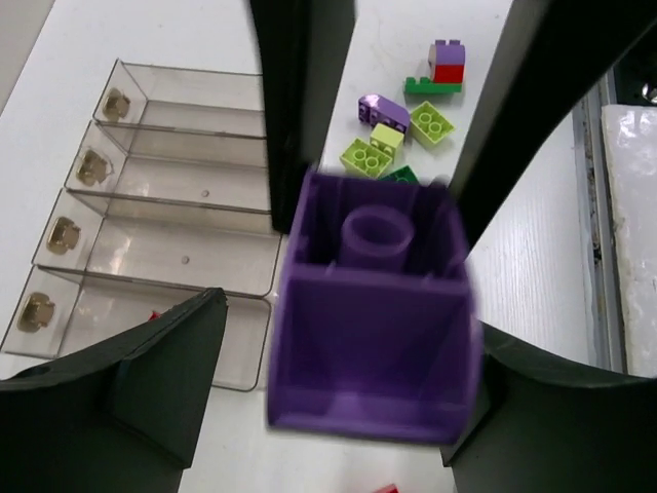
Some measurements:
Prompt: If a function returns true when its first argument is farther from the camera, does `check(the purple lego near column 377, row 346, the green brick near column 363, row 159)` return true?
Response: no

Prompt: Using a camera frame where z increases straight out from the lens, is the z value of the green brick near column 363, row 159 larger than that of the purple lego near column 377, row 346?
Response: yes

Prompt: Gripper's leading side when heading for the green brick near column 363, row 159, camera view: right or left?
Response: right

